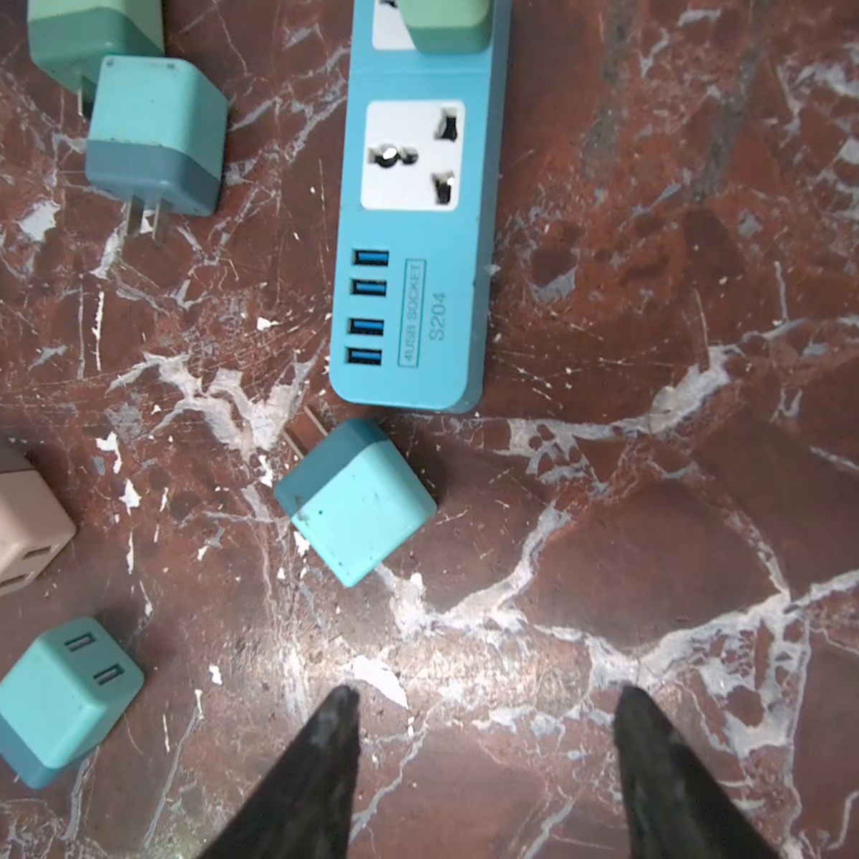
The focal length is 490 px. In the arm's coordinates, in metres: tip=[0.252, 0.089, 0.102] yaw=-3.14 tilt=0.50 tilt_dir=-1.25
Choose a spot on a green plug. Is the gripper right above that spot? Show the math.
Green plug: pixel (76, 31)
Spot straight below the gripper: (517, 571)
Gap right in the image ≈ -0.164 m
Gap up in the image ≈ 0.194 m
Image right, in the arm's axes = (cos(yaw), sin(yaw)) = (cos(-3.14), sin(-3.14)) = (-1.000, -0.002)
Image up, in the arm's axes = (-sin(yaw), cos(yaw)) = (0.002, -1.000)
Move = gap right × image right + gap up × image up = -0.164 × (-1.000, -0.002) + 0.194 × (0.002, -1.000) = (0.164, -0.194) m
New position = tip + move = (0.252, 0.089) + (0.164, -0.194) = (0.416, -0.105) m
Distance to move = √(0.164² + (-0.194)²) = 0.254 m
Lined up (within 0.02 m)? 0.254 ≥ 0.02, so no
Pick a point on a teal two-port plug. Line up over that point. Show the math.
Teal two-port plug: pixel (353, 496)
Spot straight below the gripper: (517, 571)
Gap right in the image ≈ -0.055 m
Gap up in the image ≈ 0.030 m
Image right, in the arm's axes = (cos(yaw), sin(yaw)) = (cos(-3.14), sin(-3.14)) = (-1.000, -0.002)
Image up, in the arm's axes = (-sin(yaw), cos(yaw)) = (0.002, -1.000)
Move = gap right × image right + gap up × image up = -0.055 × (-1.000, -0.002) + 0.030 × (0.002, -1.000) = (0.055, -0.030) m
New position = tip + move = (0.252, 0.089) + (0.055, -0.030) = (0.307, 0.059) m
Distance to move = √(0.055² + (-0.030)²) = 0.063 m
Lined up to begin with (within 0.02 m)? 0.063 ≥ 0.02, so no
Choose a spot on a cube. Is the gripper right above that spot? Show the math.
Cube: pixel (71, 684)
Spot straight below the gripper: (517, 571)
Gap right in the image ≈ -0.173 m
Gap up in the image ≈ -0.042 m
Image right, in the arm's axes = (cos(yaw), sin(yaw)) = (cos(-3.14), sin(-3.14)) = (-1.000, -0.002)
Image up, in the arm's axes = (-sin(yaw), cos(yaw)) = (0.002, -1.000)
Move = gap right × image right + gap up × image up = -0.173 × (-1.000, -0.002) + (-0.042) × (0.002, -1.000) = (0.173, 0.042) m
New position = tip + move = (0.252, 0.089) + (0.173, 0.042) = (0.425, 0.131) m
Distance to move = √(0.173² + 0.042²) = 0.178 m
Lined up (within 0.02 m)? 0.178 ≥ 0.02, so no
